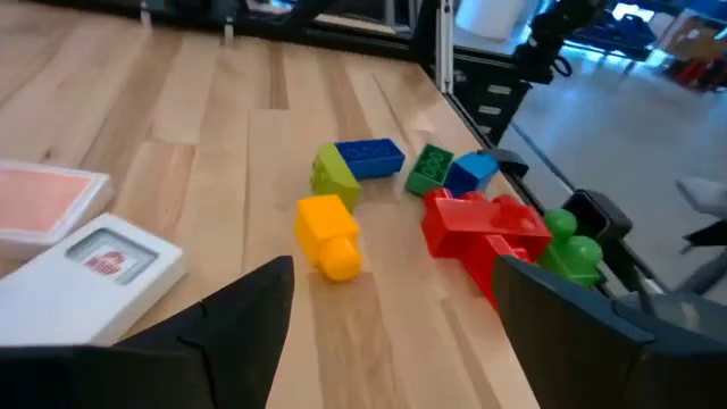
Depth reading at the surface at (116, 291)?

193 millimetres

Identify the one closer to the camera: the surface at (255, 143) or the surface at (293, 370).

the surface at (293, 370)

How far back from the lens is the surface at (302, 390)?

197 millimetres

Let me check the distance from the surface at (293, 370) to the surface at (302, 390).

12 millimetres

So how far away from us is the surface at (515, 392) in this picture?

223 millimetres

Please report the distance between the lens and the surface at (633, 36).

4068 millimetres

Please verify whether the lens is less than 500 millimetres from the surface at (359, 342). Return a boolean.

true

